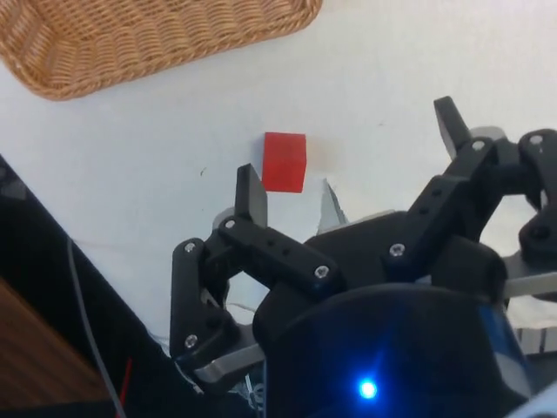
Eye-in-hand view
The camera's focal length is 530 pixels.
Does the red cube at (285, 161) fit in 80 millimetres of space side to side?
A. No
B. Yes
B. Yes

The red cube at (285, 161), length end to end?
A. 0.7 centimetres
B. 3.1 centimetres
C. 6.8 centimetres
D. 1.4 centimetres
C. 6.8 centimetres

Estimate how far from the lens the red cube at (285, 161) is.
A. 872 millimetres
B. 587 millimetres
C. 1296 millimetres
B. 587 millimetres

